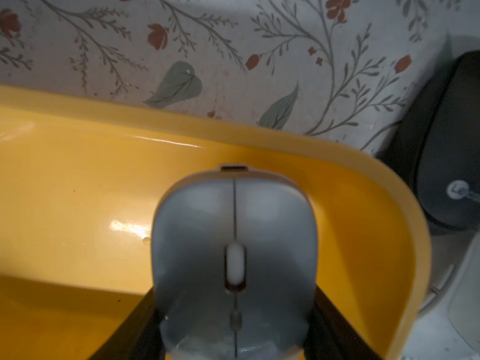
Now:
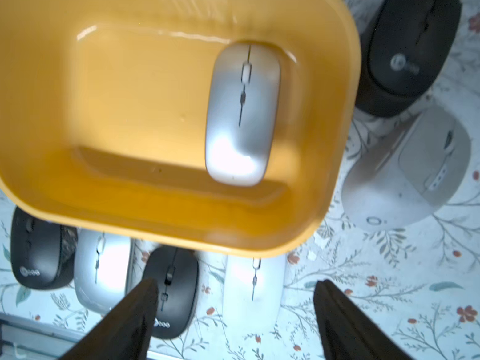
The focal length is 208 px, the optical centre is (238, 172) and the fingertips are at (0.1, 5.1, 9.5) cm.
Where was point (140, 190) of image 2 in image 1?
[93, 330]
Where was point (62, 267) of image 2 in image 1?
out of view
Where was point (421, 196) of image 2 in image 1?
[472, 350]
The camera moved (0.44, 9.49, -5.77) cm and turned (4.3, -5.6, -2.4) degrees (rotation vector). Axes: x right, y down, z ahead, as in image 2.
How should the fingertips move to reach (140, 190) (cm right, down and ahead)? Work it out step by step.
In image 1: (93, 330)
Lens distortion: small
Corrected for the turn = (93, 330) rotated by (-4.3, 5.6, 2.4) degrees = (107, 339)
Shift in y = 339 - 190 = 149 px
Pixels from centre = 339 - 172 = 167 px
Depth = (focal length × move down - pixels from centre × move ahead) / shift = (208 × 9.49 - 167 × (-5.77)) / 149 = (1973.92 - (-963.59)) / 149 = 2937.51 / 149 = 19.7 cm
Right of the camera = (x - centre x) × depth / focal length = (140 - 238) × 19.7 / 208 = -9.3 cm
Down from the camera = (y - centre y) × depth / focal length = (190 - 172) × 19.7 / 208 = 1.7 cm
From the fingertips = (right, down, depth) - fingertips = (-9.3, 1.7, 19.7) - (0.1, 5.1, 9.5) = (-9.4, -3.4, 10.2) cm
Would closing now pinch that exact spot? no
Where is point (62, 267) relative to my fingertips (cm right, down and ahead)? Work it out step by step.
In image 1: out of view, so can't triangulate
Depth by eye ≈ 21.2 cm
Right of the camera ≈ -17.9 cm
Down from the camera ≈ 9.2 cm
From the fingertips = (right, down, depth) - fingertips = (-17.9, 9.2, 21.2) - (0.1, 5.1, 9.5) = (-18.0, 4.1, 11.7) cm
Would closing now pinch that exact spot? no
